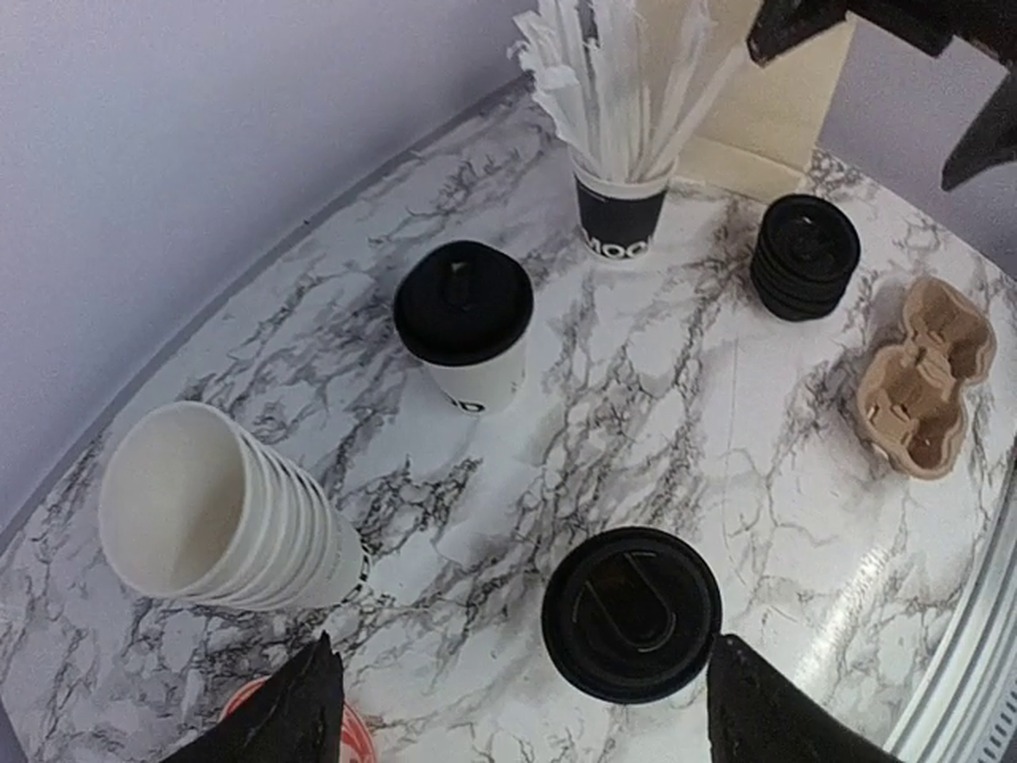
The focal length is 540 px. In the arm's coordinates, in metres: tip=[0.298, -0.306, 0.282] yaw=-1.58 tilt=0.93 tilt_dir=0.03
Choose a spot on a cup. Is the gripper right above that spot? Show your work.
Cup: pixel (620, 213)
Spot straight below the gripper: (548, 665)
Gap right in the image ≈ 0.070 m
Gap up in the image ≈ 0.322 m
Image right, in the arm's axes = (cos(yaw), sin(yaw)) = (cos(-1.58), sin(-1.58)) = (-0.009, -1.000)
Image up, in the arm's axes = (-sin(yaw), cos(yaw)) = (1.000, -0.009)
Move = gap right × image right + gap up × image up = 0.070 × (-0.009, -1.000) + 0.322 × (1.000, -0.009) = (0.321, -0.073) m
Goal = tip + move = (0.298, -0.306) + (0.321, -0.073) = (0.619, -0.379) m
Length of the move = √(0.321² + (-0.073)²) = 0.329 m
Lined up (within 0.02 m)? 0.329 ≥ 0.02, so no
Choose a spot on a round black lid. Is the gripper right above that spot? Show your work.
Round black lid: pixel (811, 237)
Spot straight below the gripper: (548, 665)
Gap right in the image ≈ 0.240 m
Gap up in the image ≈ 0.309 m
Image right, in the arm's axes = (cos(yaw), sin(yaw)) = (cos(-1.58), sin(-1.58)) = (-0.009, -1.000)
Image up, in the arm's axes = (-sin(yaw), cos(yaw)) = (1.000, -0.009)
Move = gap right × image right + gap up × image up = 0.240 × (-0.009, -1.000) + 0.309 × (1.000, -0.009) = (0.307, -0.243) m
Goal = tip + move = (0.298, -0.306) + (0.307, -0.243) = (0.605, -0.549) m
Length of the move = √(0.307² + (-0.243)²) = 0.392 m
Lined up (within 0.02 m)? 0.392 ≥ 0.02, so no
